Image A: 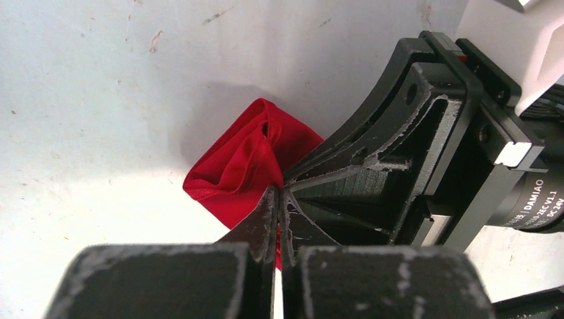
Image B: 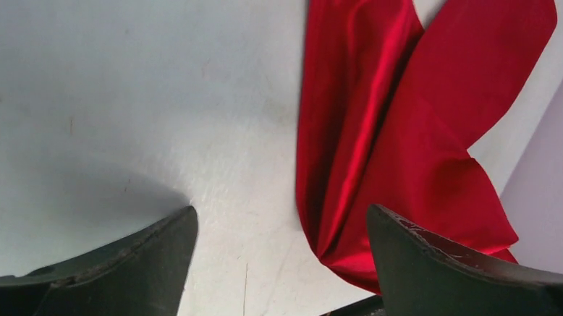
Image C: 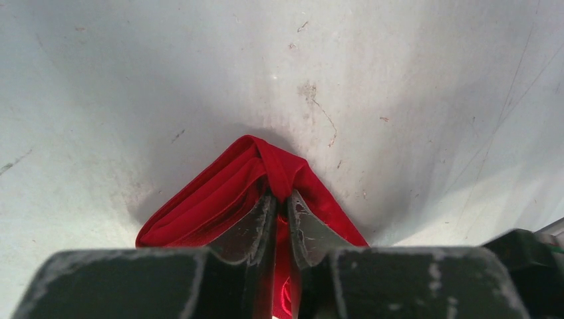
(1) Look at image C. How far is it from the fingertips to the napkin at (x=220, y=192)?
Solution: Approx. 0.034 m
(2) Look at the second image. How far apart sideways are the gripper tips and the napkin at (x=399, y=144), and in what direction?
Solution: Right by 0.080 m
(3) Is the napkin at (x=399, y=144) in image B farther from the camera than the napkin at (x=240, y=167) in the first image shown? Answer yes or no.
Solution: Yes
